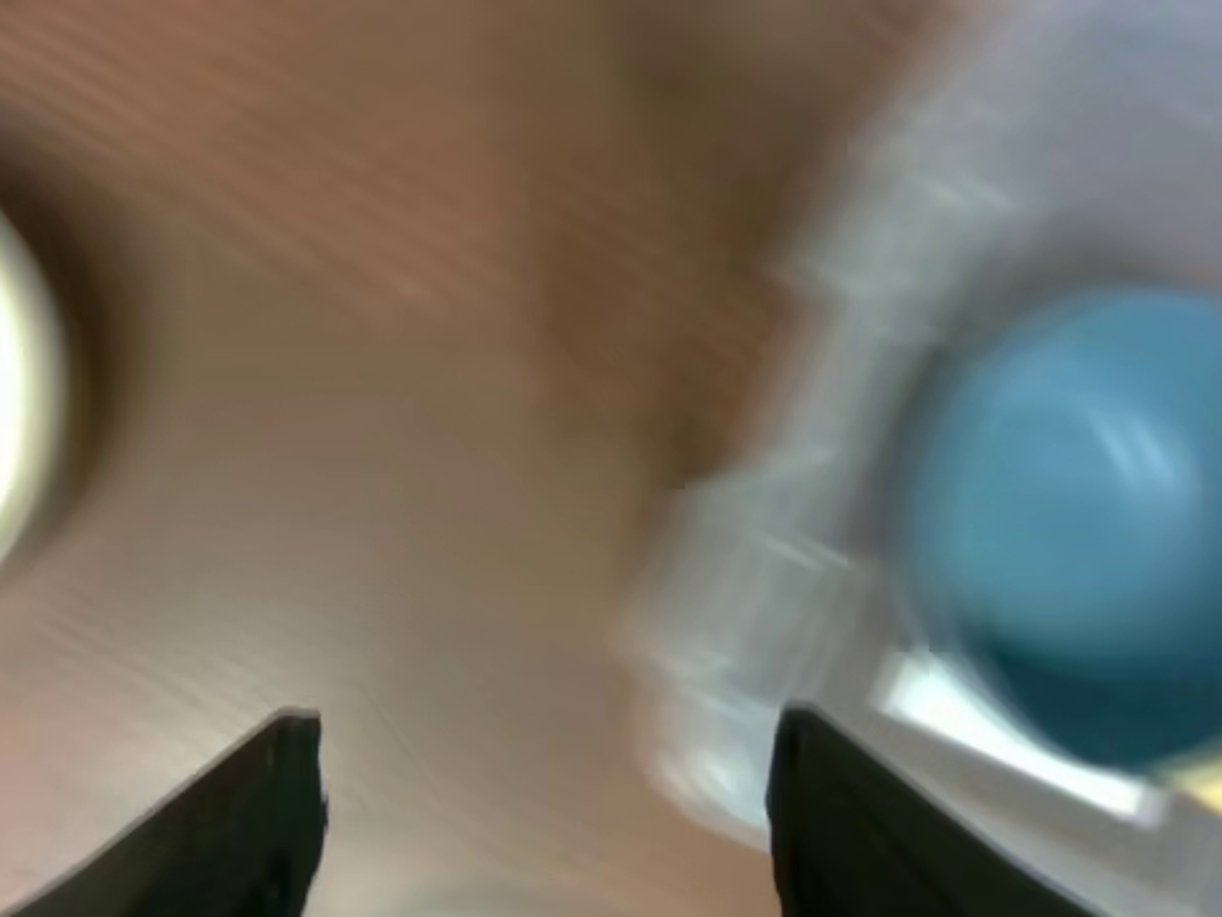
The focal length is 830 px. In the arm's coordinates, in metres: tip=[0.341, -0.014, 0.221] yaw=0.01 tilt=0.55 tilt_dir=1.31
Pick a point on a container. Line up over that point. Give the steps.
Container: pixel (726, 612)
Spot straight below the gripper: (425, 588)
Error right in the picture ≈ 0.124 m
Error up in the picture ≈ -0.011 m
Picture right, in the arm's axes = (cos(yaw), sin(yaw)) = (cos(0.01), sin(0.01)) = (1.000, 0.010)
Picture up, in the arm's axes = (-sin(yaw), cos(yaw)) = (-0.010, 1.000)
Move = error right * picture right + error up * picture up = 0.124 * (1.000, 0.010) + (-0.011) * (-0.010, 1.000) = (0.124, -0.010) m
Goal = tip + move = (0.341, -0.014) + (0.124, -0.010) = (0.465, -0.024) m
Distance to move = sqrt(0.124^2 + (-0.010)^2) = 0.124 m
Lined up before moving (within 0.02 m)? 0.124 >= 0.02, so no
